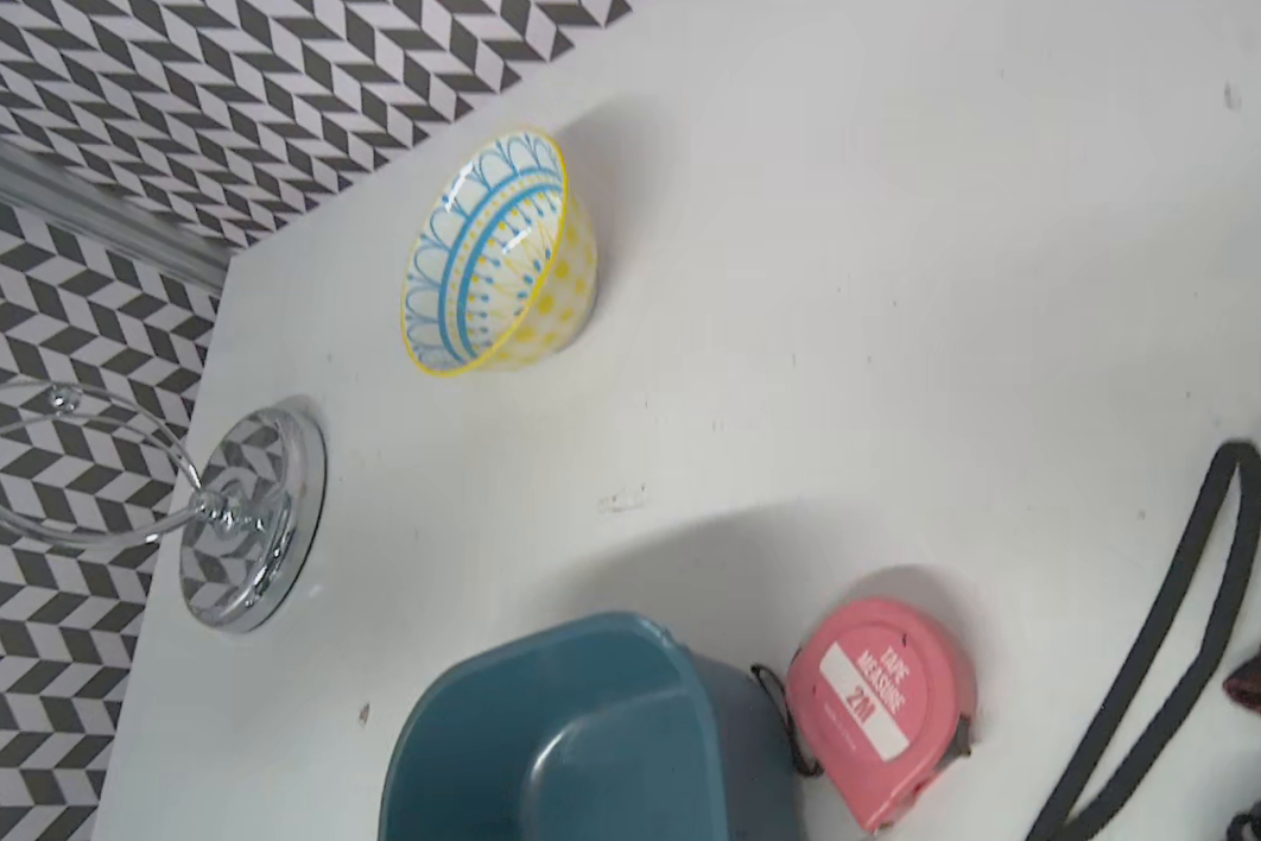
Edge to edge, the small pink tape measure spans 6 centimetres.
